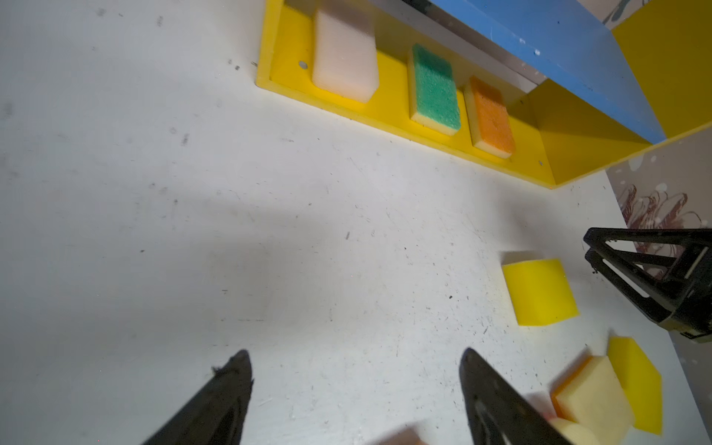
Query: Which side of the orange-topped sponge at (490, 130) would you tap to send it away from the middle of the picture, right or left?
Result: left
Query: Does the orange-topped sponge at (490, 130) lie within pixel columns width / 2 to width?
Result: yes
